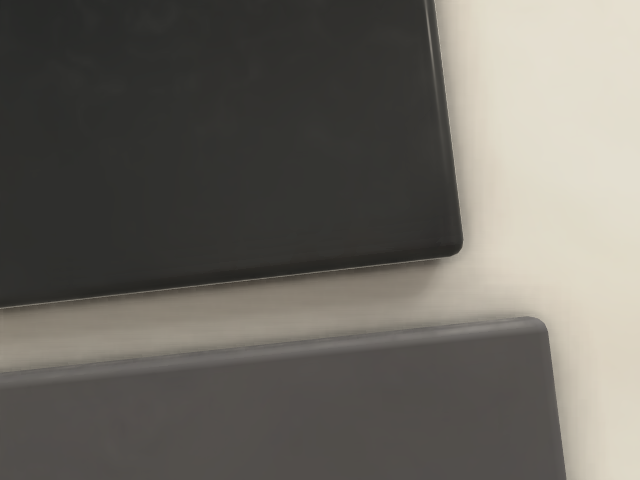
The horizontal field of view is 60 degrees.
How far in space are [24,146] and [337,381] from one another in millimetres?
295

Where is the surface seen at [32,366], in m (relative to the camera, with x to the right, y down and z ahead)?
(-0.233, 0.103, 0.447)

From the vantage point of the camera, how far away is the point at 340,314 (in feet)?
1.424

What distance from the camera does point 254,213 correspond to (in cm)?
40.9

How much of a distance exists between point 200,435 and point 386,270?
0.186 m

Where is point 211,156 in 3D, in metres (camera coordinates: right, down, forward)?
(-0.081, -0.062, 0.412)

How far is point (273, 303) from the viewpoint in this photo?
0.437 meters

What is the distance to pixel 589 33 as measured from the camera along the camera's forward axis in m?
0.427

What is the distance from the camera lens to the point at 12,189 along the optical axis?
16.53 inches

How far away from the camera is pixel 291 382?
1.313ft

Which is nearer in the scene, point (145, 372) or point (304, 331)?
point (145, 372)

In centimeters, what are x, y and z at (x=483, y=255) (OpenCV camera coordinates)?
(12.7, 1.2, 42.8)

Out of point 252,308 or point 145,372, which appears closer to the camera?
point 145,372

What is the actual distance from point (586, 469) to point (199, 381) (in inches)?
11.84

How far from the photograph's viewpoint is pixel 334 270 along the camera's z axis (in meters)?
0.417

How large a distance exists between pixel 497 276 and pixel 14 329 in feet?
1.277

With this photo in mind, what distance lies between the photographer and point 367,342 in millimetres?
400

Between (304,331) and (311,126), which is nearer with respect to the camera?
(311,126)

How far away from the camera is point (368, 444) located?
0.396 metres

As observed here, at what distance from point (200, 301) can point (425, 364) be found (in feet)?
0.595

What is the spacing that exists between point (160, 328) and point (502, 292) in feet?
0.889
